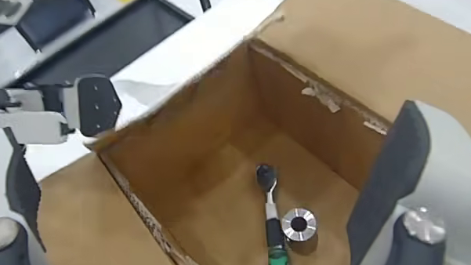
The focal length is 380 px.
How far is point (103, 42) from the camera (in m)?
1.075
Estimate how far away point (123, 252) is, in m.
0.328
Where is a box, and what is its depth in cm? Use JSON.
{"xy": [309, 97], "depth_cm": 43.5}
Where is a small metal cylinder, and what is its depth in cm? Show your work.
Position in the image: (298, 223)
Edge pixels: (298, 208), (301, 254)
Size in pixels = sqrt((301 - 298)^2 + (254 - 208)^2) = 46 px
Real size ≈ 5.1 cm
Depth = focal length * real size / size in pixels = 380 * 5.1 / 46 = 42.1 cm
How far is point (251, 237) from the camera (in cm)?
45.9
